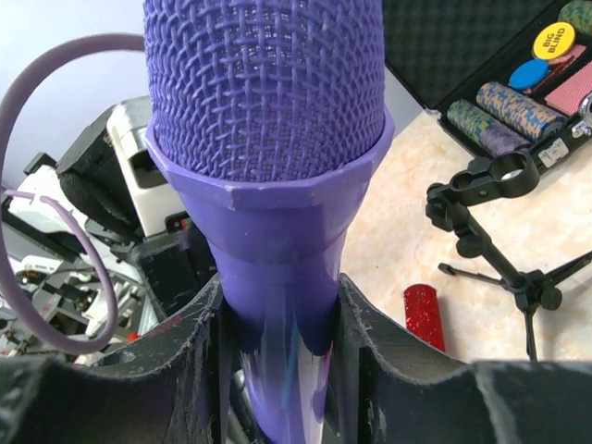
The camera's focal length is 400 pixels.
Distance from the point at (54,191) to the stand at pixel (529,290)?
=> About 47.9 centimeters
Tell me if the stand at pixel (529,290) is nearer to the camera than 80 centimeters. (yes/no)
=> Yes
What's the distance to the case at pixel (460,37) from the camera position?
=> About 61.6 centimeters
